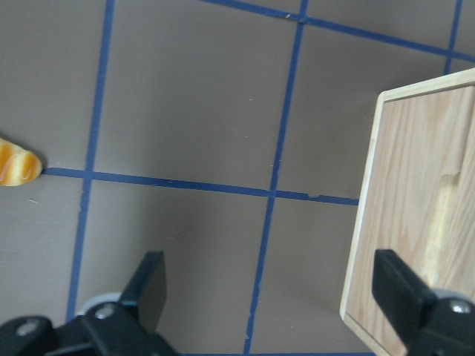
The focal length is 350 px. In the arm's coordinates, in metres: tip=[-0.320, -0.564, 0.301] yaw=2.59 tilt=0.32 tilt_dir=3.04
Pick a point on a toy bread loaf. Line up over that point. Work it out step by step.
Toy bread loaf: at (20, 167)
Spot straight below the gripper: (191, 191)
Gap right in the image ≈ -0.190 m
Gap up in the image ≈ 0.037 m
Image right, in the arm's axes = (cos(yaw), sin(yaw)) = (cos(2.59), sin(2.59)) = (-0.852, 0.524)
Image up, in the arm's axes = (-sin(yaw), cos(yaw)) = (-0.524, -0.852)
Move = gap right · image right + gap up · image up = -0.190 · (-0.852, 0.524) + 0.037 · (-0.524, -0.852) = (0.142, -0.131) m
New position = tip + move = (-0.320, -0.564) + (0.142, -0.131) = (-0.178, -0.695) m
Distance to move = √(0.142² + (-0.131)²) = 0.193 m
Lined up before moving (within 0.02 m)? 0.193 ≥ 0.02, so no
